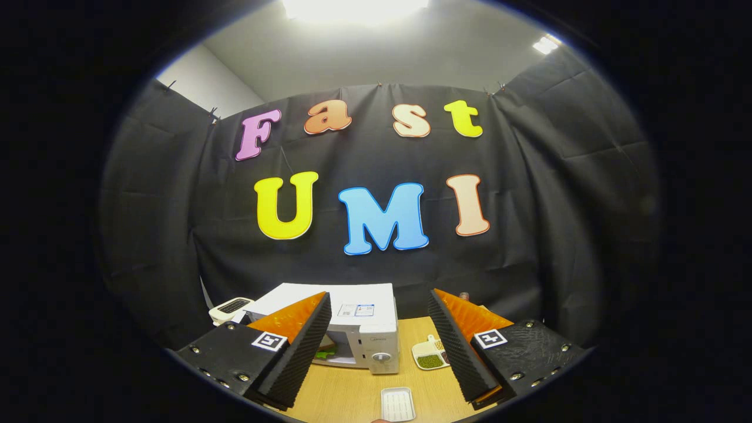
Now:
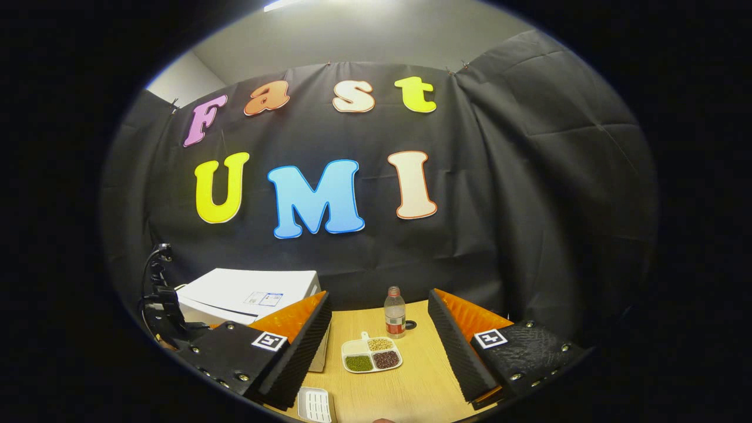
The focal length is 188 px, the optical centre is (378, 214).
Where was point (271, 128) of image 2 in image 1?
[336, 149]
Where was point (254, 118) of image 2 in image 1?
[316, 137]
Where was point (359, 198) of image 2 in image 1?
[424, 218]
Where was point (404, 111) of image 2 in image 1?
[456, 136]
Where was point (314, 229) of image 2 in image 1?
[383, 246]
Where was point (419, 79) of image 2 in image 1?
[464, 102]
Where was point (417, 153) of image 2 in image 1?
[471, 176]
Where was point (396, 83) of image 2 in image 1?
[445, 107]
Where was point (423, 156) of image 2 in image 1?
[476, 179]
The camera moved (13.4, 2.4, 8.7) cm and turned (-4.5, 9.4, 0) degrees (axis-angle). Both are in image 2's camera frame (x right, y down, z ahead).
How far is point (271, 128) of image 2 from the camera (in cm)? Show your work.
In image 1: (336, 149)
Lens distortion: too large to triangulate
Depth by eye ≈ 58.6 cm
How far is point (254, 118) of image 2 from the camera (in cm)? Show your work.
In image 1: (316, 137)
Lens distortion: too large to triangulate
Depth by eye ≈ 56.1 cm
